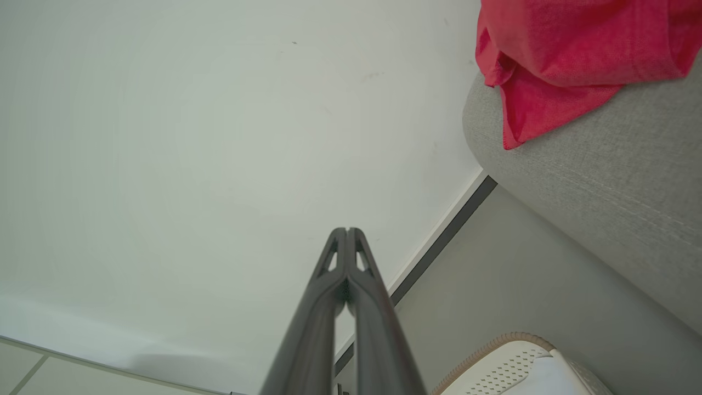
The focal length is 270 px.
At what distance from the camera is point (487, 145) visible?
1.064 ft

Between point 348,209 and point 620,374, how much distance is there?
0.579m

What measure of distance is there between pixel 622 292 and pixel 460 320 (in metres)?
0.328

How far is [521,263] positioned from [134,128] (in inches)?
34.84

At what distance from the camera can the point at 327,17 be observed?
49.7 centimetres

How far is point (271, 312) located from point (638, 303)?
0.870m

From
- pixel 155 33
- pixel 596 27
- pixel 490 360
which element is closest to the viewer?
pixel 596 27

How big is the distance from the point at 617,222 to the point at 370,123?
19.52 inches

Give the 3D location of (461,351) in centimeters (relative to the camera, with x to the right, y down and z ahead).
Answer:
(26.2, 30.8, 61.2)

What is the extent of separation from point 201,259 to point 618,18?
0.876m

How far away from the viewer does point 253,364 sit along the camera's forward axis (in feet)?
3.313

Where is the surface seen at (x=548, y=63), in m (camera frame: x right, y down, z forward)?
(0.143, -0.111, 0.184)

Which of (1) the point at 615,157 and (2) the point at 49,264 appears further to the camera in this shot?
(2) the point at 49,264

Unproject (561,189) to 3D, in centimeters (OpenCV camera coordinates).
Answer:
(18.1, -2.5, 22.2)

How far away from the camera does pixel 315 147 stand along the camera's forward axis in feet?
2.033

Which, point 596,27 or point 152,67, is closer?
point 596,27

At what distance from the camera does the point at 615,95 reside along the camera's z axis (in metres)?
0.171

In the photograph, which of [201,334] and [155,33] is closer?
[155,33]

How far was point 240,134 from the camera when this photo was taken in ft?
1.949

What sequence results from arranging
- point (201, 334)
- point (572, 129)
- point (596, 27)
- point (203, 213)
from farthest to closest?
point (201, 334) → point (203, 213) → point (572, 129) → point (596, 27)

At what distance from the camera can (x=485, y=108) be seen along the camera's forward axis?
321 mm

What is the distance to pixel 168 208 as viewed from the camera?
67.2 centimetres

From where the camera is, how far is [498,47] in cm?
21.8
